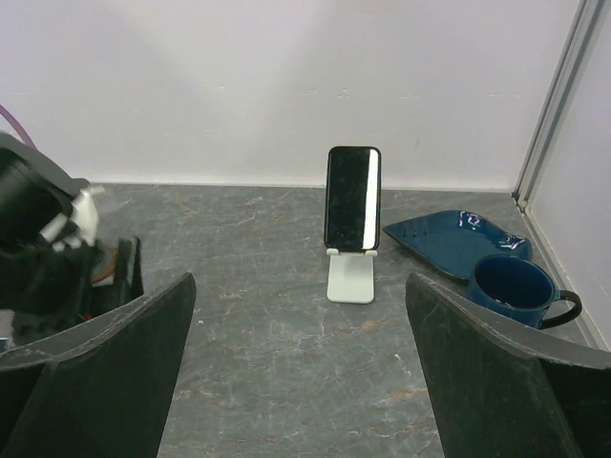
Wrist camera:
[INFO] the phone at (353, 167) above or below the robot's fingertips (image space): above
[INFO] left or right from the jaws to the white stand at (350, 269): right
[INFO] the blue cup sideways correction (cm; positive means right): 26.6
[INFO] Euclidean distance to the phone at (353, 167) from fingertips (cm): 39.5
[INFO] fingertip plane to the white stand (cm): 24.1
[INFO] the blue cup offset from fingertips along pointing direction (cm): 17.2
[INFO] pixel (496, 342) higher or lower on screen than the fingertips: lower
